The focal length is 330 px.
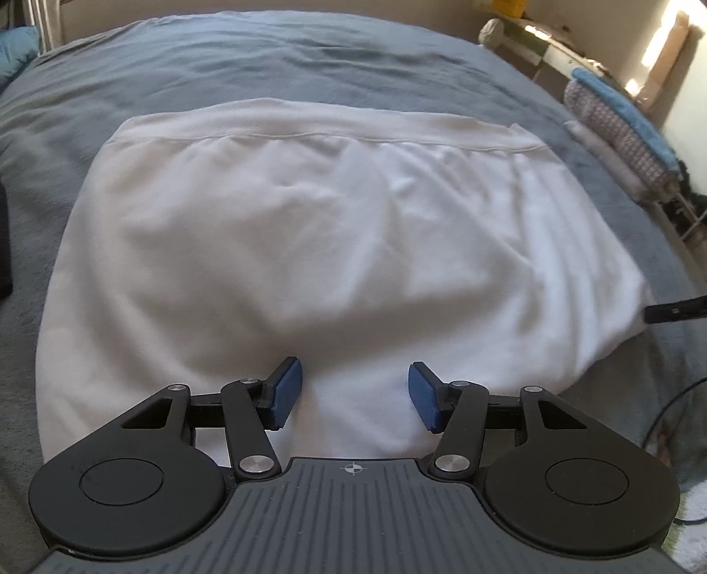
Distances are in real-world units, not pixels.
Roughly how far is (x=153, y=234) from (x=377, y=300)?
13.0 centimetres

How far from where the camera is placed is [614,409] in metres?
0.194

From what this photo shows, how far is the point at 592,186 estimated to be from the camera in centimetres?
39.7

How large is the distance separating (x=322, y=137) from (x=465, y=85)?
410mm

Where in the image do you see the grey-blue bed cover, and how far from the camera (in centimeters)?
[309,58], 40.9 centimeters

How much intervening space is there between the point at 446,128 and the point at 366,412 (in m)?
0.308

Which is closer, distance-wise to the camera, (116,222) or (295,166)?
(116,222)

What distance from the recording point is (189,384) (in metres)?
0.136

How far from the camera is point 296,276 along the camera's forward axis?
0.173 metres

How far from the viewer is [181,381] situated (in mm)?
136

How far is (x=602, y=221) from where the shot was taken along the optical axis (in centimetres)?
30.5

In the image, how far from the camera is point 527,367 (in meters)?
0.180

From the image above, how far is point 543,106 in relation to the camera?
576mm

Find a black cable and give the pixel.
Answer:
[675,398]

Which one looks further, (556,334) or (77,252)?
(556,334)

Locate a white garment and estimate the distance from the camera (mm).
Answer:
[318, 238], 189 mm

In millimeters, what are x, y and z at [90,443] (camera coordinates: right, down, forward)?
(-62, 36, 53)

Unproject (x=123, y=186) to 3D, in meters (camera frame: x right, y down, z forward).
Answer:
(-0.149, -0.067, 0.169)

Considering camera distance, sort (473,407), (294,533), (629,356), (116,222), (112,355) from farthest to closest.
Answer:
(629,356), (116,222), (112,355), (473,407), (294,533)
